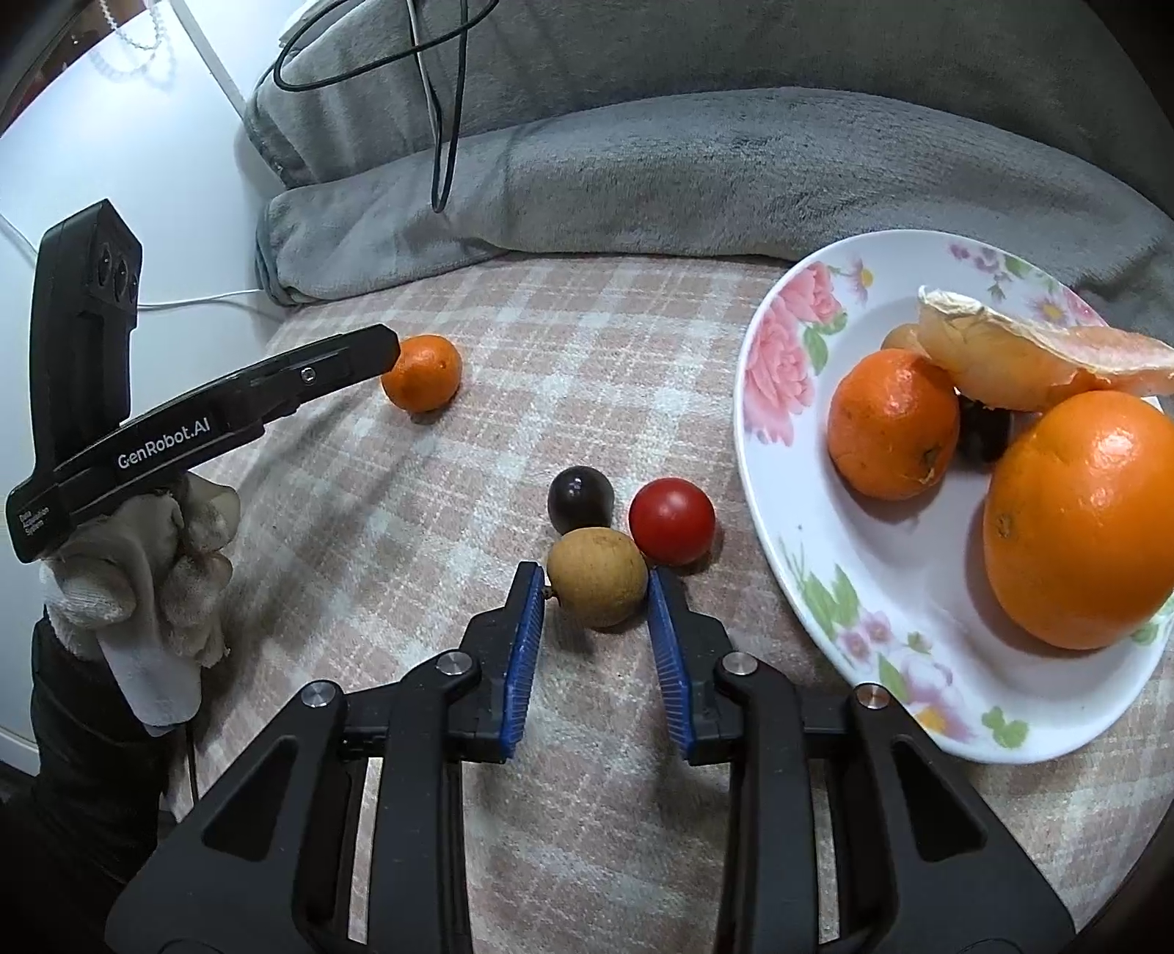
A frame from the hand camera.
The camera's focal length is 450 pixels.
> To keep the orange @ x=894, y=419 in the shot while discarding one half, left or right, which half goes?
left
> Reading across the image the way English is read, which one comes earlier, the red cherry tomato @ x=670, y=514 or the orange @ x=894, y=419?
the red cherry tomato
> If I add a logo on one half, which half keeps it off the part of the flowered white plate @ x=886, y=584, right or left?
left
